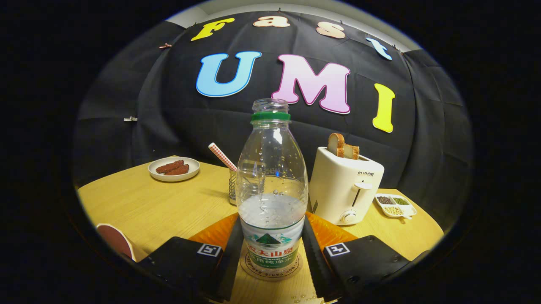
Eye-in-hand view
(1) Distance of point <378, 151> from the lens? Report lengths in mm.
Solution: Roughly 562 mm from the viewpoint.
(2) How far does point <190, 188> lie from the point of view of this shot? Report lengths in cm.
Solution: It's 32.4 cm away.
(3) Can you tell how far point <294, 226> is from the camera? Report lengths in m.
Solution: Its depth is about 0.097 m.
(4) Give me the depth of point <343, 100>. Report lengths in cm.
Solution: I'd say 51.4 cm.
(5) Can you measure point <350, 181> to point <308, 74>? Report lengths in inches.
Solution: Roughly 21.3 in.
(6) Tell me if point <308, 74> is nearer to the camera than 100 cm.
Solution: yes
